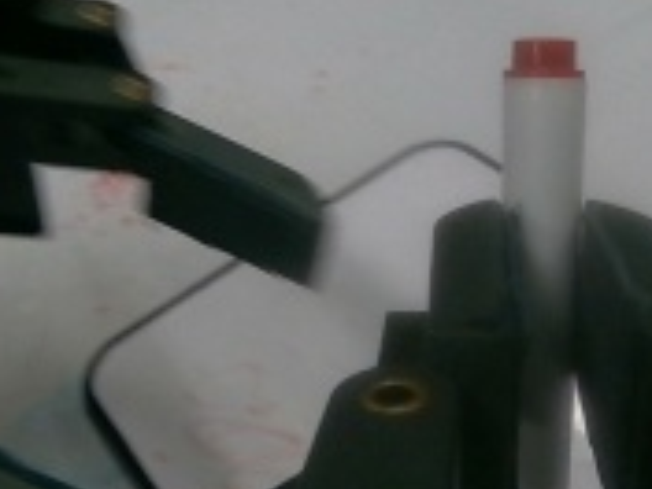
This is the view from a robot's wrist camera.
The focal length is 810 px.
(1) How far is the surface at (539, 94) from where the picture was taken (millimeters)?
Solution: About 90 mm
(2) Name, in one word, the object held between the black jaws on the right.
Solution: Marker
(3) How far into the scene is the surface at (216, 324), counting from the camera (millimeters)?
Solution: About 268 mm
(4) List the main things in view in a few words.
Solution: Marker, black gripper parts, dark curved line, smudged white surface
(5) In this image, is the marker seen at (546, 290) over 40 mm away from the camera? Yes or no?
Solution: Yes
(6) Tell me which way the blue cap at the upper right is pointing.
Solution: The cap at the upper right is red, not blue, and it points up.
